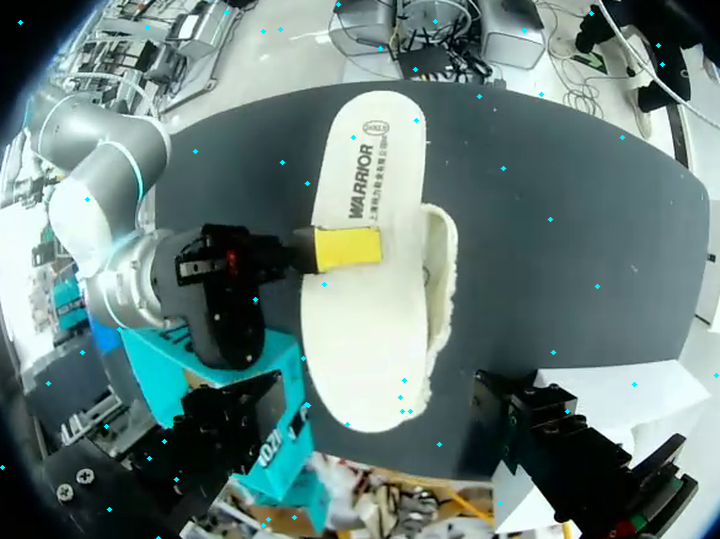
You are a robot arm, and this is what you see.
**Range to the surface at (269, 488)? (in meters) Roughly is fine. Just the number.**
0.33

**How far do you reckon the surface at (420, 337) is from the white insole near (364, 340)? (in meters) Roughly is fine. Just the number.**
0.04

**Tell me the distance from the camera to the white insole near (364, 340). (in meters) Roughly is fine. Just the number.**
0.16

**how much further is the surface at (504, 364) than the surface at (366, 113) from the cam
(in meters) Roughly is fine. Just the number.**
0.15

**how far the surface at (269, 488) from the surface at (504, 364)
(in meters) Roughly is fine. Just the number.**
0.47

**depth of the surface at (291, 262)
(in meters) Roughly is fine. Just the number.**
0.15

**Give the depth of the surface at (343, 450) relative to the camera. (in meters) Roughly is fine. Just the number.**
0.44

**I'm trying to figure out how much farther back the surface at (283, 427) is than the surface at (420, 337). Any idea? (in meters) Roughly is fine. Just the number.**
0.19

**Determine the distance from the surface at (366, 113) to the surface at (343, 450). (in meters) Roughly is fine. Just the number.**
0.55

